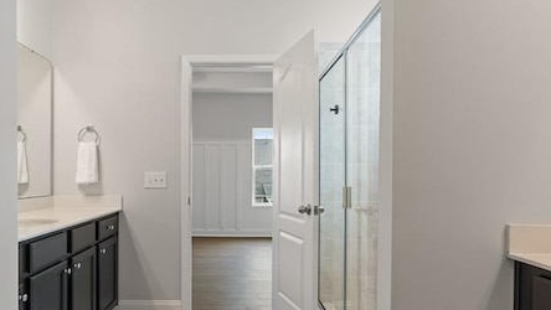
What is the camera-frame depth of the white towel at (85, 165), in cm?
324.6
